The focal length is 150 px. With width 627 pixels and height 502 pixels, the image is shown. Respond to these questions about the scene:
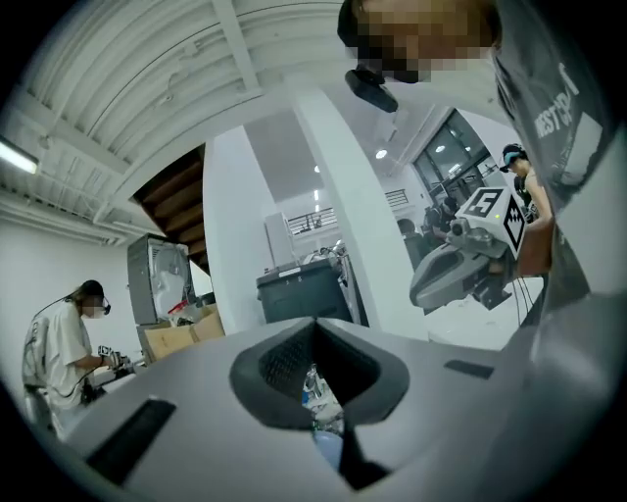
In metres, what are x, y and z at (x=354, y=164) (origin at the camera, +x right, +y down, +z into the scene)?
(0.200, -0.415, 0.647)

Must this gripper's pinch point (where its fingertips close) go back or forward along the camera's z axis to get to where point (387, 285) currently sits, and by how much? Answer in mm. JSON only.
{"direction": "forward", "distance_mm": 452}

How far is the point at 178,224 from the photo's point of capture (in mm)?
1605

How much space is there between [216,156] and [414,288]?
62.65 inches

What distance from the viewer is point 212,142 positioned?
1016mm

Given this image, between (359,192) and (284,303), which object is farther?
(284,303)

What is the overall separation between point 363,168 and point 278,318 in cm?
96.8

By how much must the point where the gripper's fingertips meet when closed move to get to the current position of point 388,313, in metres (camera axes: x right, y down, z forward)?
(0.305, 0.211, 0.437)

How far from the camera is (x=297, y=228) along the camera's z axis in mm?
5470

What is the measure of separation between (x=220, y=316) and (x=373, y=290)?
889 mm

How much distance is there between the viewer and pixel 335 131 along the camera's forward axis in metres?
0.68

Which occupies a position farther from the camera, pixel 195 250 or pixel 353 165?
pixel 195 250

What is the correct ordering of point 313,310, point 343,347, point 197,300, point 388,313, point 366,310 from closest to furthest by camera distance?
point 343,347 → point 388,313 → point 366,310 → point 313,310 → point 197,300

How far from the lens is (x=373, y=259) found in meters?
0.58

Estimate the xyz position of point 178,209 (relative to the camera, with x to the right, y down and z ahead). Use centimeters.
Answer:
(-179.9, -54.0, 154.3)

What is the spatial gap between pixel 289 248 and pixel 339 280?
1147 mm

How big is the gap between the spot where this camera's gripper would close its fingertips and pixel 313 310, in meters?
0.82

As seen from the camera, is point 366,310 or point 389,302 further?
point 366,310

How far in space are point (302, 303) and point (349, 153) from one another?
879 mm

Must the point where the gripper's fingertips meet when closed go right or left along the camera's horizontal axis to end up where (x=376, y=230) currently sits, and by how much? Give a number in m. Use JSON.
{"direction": "right", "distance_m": 0.262}

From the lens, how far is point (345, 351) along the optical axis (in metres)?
0.07

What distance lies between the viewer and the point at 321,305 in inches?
34.45

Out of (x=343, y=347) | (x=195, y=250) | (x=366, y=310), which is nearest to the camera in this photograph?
(x=343, y=347)

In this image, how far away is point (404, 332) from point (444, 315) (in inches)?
14.45

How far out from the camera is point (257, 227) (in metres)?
1.74

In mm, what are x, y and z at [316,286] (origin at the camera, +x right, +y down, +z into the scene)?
(24, 231, 898)

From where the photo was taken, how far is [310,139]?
30.37 inches
